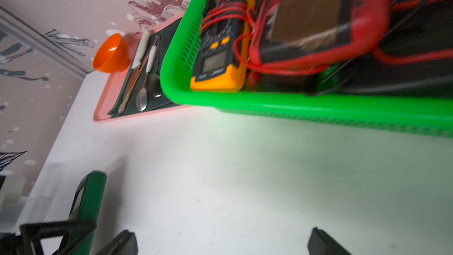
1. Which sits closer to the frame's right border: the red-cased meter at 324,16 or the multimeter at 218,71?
the red-cased meter
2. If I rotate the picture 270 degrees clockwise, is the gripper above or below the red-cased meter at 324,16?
below
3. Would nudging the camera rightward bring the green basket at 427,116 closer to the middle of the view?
yes
